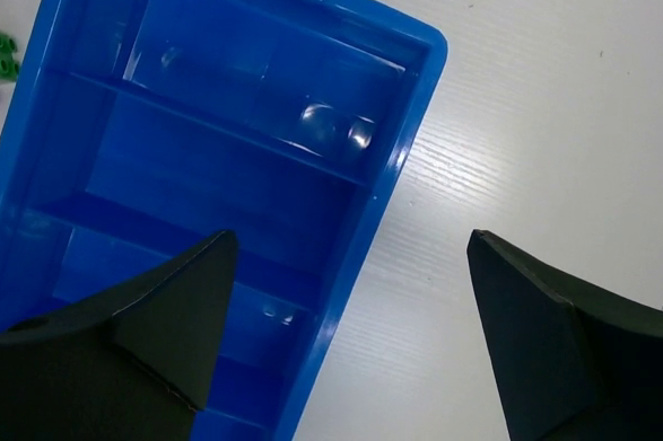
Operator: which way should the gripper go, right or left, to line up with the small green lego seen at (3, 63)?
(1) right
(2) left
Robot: (2) left
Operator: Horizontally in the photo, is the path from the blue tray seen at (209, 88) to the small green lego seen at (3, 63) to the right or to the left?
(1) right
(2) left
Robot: (2) left
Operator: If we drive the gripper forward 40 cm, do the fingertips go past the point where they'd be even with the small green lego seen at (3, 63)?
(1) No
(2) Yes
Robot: (2) Yes
